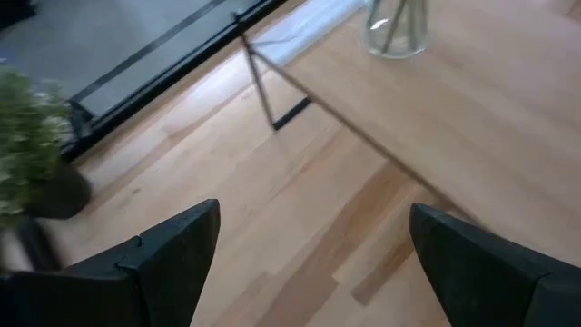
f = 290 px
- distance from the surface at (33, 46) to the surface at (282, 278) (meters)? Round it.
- Around 2.50 m, point to point.
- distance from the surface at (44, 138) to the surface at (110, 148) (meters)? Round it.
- Around 0.16 m, point to point.
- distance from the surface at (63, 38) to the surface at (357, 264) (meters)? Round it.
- Around 2.45 m, point to point.
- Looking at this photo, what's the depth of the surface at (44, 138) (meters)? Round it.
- It's about 0.26 m away.
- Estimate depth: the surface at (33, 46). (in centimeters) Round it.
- That's 192 cm.
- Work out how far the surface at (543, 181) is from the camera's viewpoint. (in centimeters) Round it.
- 19 cm.
